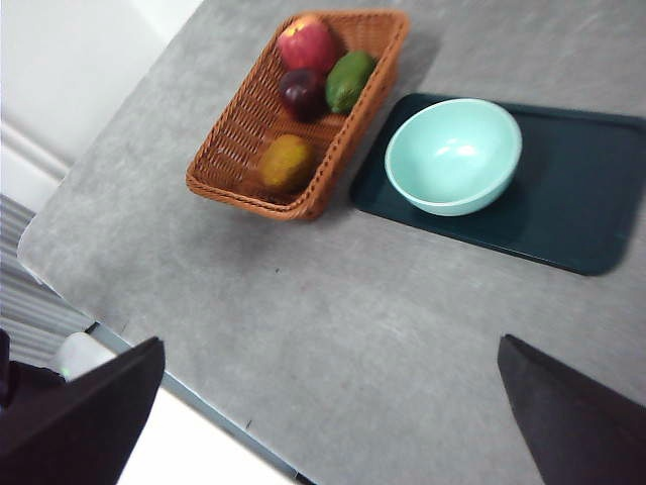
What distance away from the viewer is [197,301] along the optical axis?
533mm

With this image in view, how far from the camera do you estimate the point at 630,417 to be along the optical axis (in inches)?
3.15

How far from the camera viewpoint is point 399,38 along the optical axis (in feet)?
1.68

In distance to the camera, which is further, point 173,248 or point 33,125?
point 33,125

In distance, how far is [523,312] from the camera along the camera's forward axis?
38.6 cm

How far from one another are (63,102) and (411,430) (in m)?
1.40

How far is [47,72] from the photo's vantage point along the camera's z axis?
1.27 meters

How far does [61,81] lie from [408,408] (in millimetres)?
1380

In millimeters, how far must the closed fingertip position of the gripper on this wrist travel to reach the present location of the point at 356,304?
329

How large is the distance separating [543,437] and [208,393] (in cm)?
42.3

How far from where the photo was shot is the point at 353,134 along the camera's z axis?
520mm

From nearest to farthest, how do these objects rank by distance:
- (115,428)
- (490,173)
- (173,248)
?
(115,428) → (490,173) → (173,248)

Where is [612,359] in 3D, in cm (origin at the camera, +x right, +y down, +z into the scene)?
(21.2, 8.9, 34.5)

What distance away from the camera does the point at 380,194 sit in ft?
1.64

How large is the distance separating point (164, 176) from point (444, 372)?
48.5cm

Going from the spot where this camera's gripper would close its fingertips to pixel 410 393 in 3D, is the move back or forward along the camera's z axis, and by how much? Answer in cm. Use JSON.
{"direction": "forward", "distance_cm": 26.8}

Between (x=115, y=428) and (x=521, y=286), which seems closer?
(x=115, y=428)

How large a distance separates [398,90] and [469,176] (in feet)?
0.55

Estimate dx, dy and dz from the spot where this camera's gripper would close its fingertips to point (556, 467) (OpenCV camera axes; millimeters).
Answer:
(47, 19, -26)

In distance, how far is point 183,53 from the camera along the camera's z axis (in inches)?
31.79

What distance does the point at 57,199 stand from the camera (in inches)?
29.42

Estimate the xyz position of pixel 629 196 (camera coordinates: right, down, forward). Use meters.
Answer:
(0.255, -0.038, 0.391)

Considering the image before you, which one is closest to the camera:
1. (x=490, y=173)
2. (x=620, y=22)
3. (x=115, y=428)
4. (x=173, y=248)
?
(x=115, y=428)

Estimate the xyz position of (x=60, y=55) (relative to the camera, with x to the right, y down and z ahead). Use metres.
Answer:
(-0.759, -0.521, 1.277)

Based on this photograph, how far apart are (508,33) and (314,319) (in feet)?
1.31

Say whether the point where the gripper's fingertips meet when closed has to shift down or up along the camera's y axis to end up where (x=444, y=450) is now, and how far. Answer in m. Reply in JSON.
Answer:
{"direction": "down", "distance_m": 0.136}

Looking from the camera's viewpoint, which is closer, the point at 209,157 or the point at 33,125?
the point at 209,157
